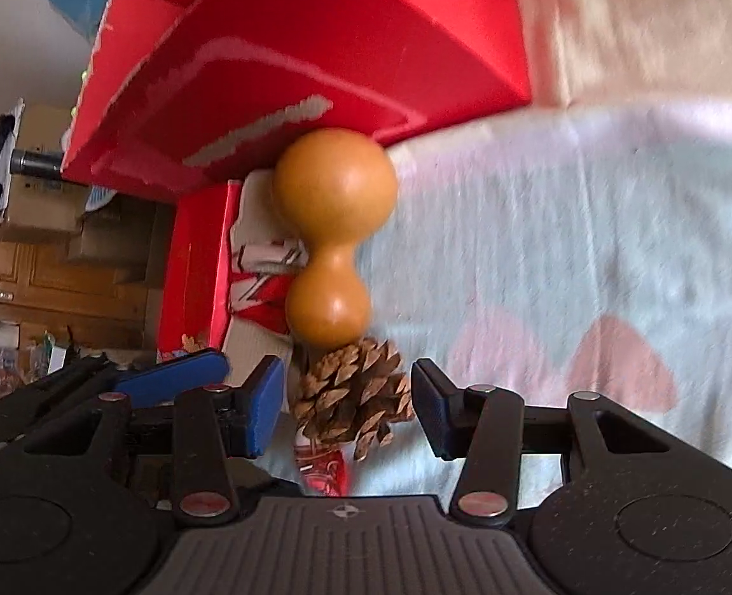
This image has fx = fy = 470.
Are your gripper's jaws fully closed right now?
No, they're open.
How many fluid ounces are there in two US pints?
32 fluid ounces
Could you check which is nearer to the camera, the pale blanket at (631, 271) or the pine cone at (354, 395)?
pale blanket
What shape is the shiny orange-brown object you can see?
Two round bulbs joined by a narrow waist
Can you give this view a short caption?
Gripper reaching toward a pine cone beside a gourd
